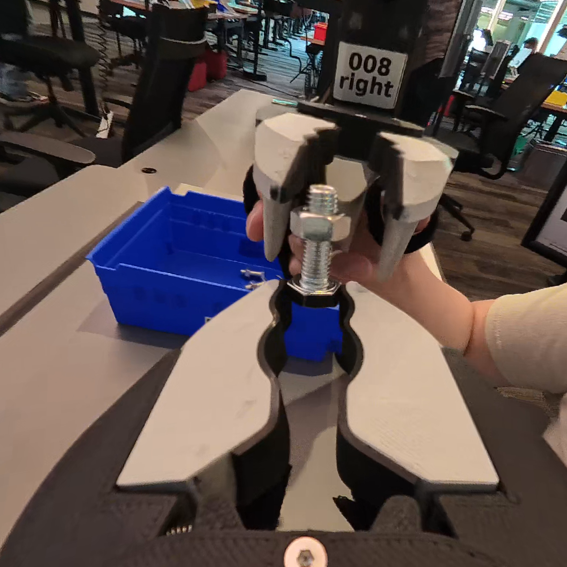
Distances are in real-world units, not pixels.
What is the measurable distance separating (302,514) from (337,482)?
46 millimetres

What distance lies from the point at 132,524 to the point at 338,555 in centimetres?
3.3

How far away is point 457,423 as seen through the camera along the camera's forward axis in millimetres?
69

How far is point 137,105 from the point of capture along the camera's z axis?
3.530ft

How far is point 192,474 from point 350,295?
7.0 cm

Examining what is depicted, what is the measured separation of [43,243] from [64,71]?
7.904 ft

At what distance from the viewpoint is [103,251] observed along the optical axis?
1.418 feet

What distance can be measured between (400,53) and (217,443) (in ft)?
0.72

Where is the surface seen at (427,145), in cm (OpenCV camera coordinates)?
(6.5, -6.1, 15.9)

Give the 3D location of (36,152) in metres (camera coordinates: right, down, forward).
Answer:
(-0.645, -0.343, 1.063)

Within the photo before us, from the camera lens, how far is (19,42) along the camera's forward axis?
2358 millimetres

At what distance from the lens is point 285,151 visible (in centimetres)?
12.1

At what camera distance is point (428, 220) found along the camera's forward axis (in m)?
0.20

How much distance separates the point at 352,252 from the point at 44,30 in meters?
6.89

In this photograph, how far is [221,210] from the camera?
577mm

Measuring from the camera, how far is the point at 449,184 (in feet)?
10.98

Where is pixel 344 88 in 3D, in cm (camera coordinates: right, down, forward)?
(3.9, -11.7, 22.4)

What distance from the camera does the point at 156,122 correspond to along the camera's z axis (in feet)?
4.22
